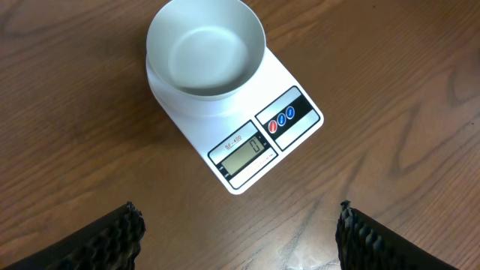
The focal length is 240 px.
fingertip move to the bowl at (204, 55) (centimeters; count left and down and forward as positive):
(4.4, -3.0, 22.8)
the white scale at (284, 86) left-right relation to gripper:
right
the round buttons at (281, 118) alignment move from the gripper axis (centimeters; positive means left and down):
(-4.9, 4.3)
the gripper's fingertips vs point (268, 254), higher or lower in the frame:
higher
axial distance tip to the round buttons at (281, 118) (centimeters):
21.0
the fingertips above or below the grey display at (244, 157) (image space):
below
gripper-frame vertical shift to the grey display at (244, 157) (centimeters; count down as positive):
7.9
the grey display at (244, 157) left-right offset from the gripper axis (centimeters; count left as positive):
-0.3
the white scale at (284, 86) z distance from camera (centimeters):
30.8
